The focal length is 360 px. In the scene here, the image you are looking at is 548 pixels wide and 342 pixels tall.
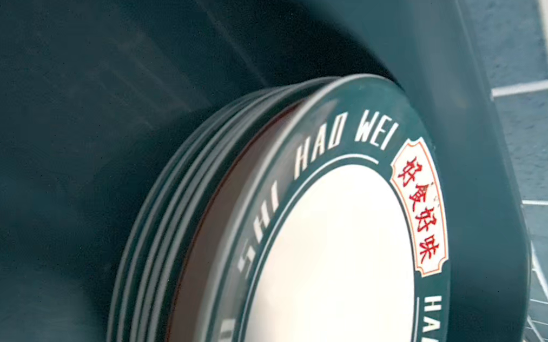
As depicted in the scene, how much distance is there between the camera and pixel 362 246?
0.166m

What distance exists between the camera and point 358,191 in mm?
155

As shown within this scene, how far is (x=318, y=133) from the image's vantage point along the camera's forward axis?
11.6cm

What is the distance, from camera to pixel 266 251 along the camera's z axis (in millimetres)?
96

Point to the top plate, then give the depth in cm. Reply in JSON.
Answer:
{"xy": [329, 302], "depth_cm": 15.3}

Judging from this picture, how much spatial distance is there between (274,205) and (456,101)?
11.7 centimetres

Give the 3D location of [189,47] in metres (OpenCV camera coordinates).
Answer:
(-0.031, -0.040, 0.138)

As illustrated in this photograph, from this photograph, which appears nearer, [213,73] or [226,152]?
[226,152]

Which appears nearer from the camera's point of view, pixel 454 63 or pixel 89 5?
pixel 89 5

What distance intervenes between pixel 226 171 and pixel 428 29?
0.321 feet

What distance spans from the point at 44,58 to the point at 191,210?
0.059 meters

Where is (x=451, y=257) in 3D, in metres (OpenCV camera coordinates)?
(0.113, 0.054, 0.238)

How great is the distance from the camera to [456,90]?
0.171 m

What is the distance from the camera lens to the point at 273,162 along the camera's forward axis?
0.096 metres

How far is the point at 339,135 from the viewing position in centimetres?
12.9

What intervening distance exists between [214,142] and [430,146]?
10.8 cm

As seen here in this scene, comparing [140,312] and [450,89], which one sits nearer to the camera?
[140,312]

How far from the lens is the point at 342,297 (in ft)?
0.525
